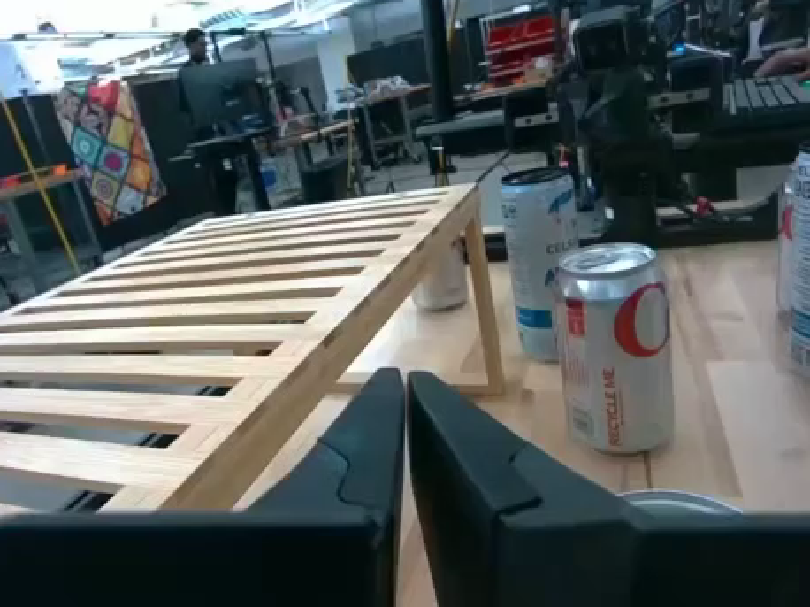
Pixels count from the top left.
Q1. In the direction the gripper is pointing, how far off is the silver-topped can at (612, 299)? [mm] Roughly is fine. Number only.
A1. 206

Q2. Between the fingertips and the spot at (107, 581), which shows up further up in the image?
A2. the fingertips

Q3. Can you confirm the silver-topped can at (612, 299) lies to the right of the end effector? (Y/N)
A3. Y

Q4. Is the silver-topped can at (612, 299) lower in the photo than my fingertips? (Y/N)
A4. N

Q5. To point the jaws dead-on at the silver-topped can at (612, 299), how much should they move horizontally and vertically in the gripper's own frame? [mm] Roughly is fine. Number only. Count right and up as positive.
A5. 136, -58

